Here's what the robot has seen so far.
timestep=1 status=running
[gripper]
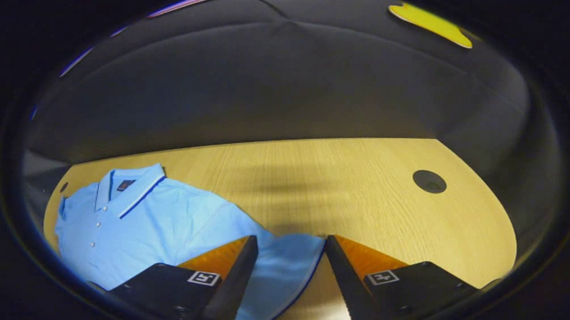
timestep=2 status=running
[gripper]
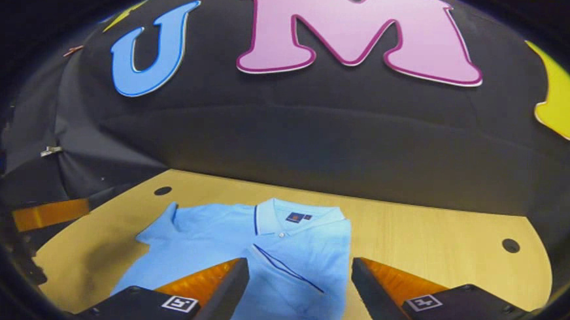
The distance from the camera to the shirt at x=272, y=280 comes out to 24.9 cm.
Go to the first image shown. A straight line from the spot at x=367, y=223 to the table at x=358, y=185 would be 7.1 cm long.
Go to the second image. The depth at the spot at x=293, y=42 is 28.3 cm.
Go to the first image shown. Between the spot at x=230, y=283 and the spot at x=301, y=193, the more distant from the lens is the spot at x=301, y=193.
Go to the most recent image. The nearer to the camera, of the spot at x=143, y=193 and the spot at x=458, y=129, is the spot at x=458, y=129.
